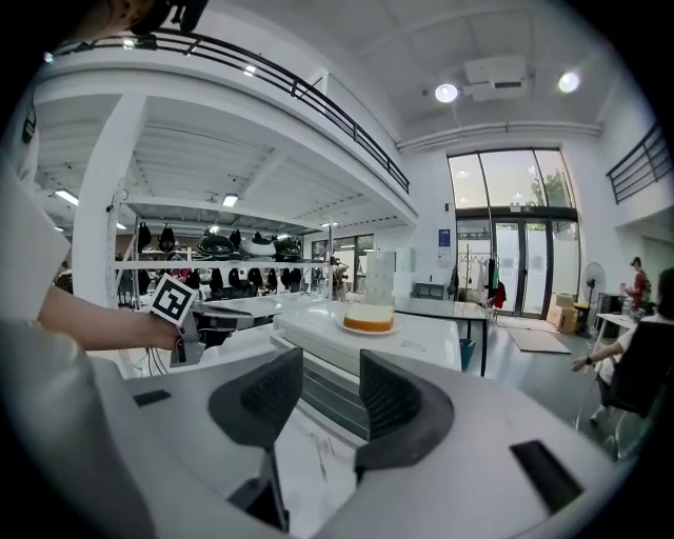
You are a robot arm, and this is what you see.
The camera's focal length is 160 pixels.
camera range to the blue sign located at column 445, row 239: 11.4 feet
depth at pixel column 272, row 185: 8.1 feet
depth to pixel column 420, row 265: 12.7 feet
camera depth of pixel column 362, row 246: 17.3 feet
deeper of pixel column 430, row 161 and pixel column 200, row 304: pixel column 430, row 161
